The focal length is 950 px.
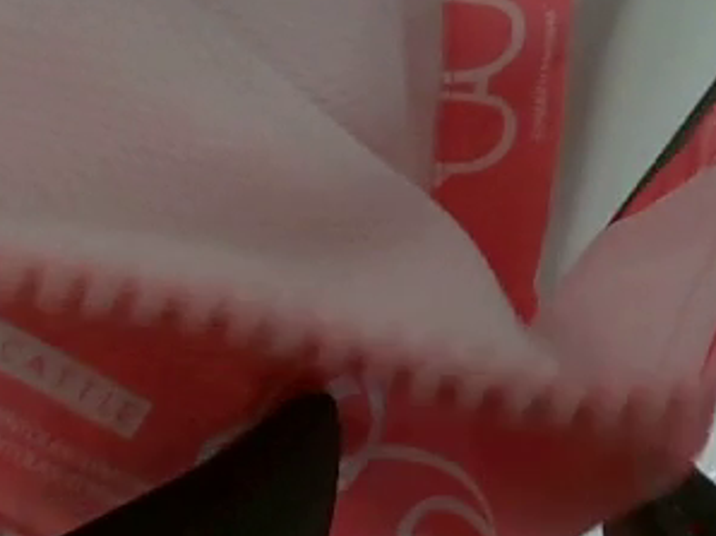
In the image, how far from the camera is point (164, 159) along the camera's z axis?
0.137m

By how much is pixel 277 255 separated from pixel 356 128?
0.035 metres

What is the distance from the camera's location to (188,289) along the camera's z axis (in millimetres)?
134

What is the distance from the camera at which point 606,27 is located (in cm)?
18.2

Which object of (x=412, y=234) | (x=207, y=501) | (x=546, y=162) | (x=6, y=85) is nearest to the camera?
(x=207, y=501)

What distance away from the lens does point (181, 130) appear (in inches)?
5.49

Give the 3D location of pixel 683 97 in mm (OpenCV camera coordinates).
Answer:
(70, -37, 198)

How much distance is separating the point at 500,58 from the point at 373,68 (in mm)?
24

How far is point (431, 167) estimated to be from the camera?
0.581 ft

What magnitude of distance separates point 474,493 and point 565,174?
7.7 centimetres

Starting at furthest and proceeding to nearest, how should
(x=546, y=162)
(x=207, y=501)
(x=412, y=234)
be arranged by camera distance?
(x=546, y=162) → (x=412, y=234) → (x=207, y=501)

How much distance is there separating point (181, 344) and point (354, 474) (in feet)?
0.131

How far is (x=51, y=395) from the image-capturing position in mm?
134

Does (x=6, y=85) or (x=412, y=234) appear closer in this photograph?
(x=6, y=85)

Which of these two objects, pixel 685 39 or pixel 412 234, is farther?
pixel 685 39

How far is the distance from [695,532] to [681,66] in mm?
132

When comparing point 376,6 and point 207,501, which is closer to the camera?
point 207,501

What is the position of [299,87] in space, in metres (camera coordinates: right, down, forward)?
(-0.009, -0.029, 0.158)

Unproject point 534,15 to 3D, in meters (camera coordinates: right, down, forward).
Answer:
(0.032, -0.045, 0.168)

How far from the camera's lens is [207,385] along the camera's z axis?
0.465ft

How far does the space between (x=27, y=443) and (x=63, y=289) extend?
0.90 inches

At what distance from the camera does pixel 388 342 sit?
0.452ft

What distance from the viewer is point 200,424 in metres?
0.143
